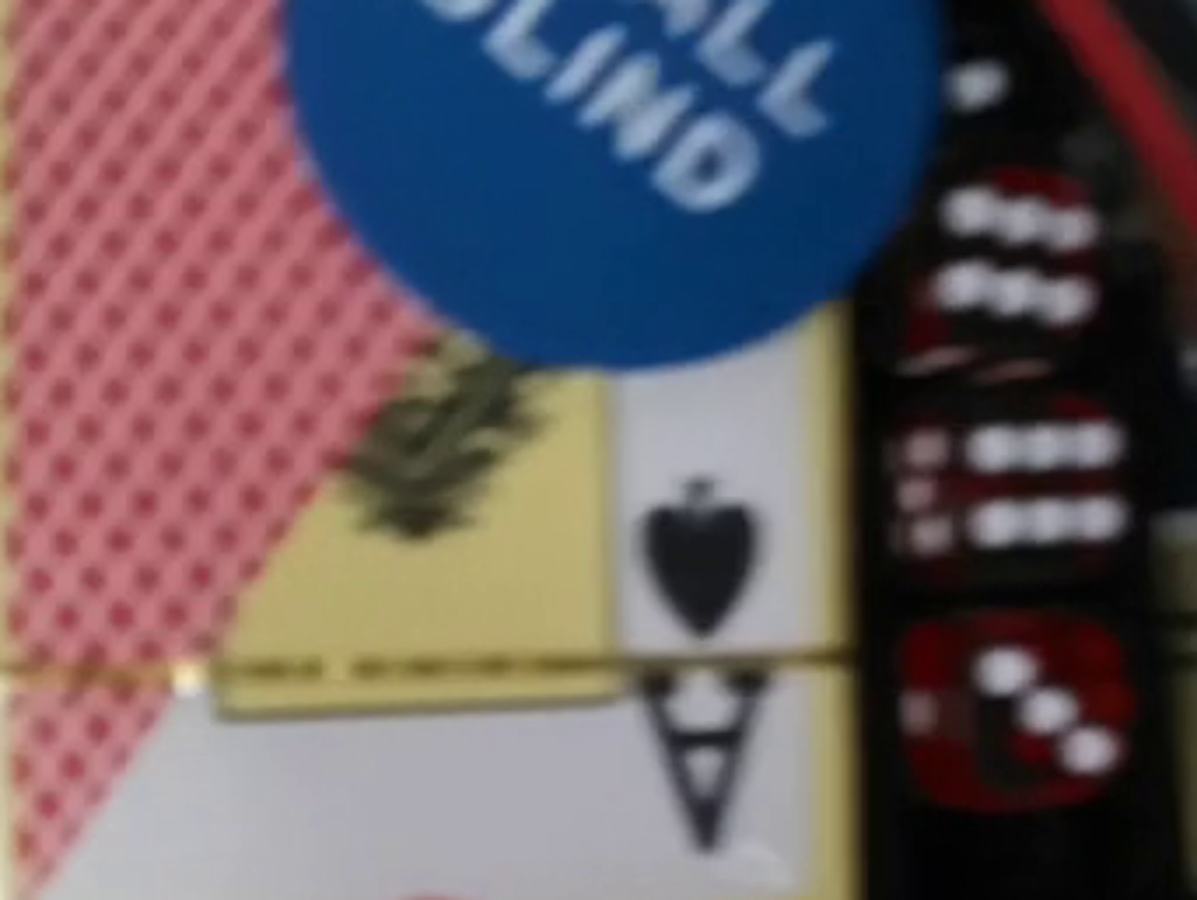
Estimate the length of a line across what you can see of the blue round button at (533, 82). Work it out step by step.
Real size ≈ 4.7 cm
Edge pixels: (292, 82), (936, 82)
Apparent size = 936 − 292 = 644 px
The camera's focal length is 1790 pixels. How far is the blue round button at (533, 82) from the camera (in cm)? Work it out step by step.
Distance = focal length × real size / apparent size = 1790 × 4.7 / 644 = 13.1 cm
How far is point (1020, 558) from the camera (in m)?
0.140
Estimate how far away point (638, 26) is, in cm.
12.4
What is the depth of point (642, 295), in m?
0.125
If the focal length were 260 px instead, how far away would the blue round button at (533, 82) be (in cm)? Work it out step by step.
Distance = focal length × real size / apparent size = 260 × 4.7 / 644 = 1.9 cm
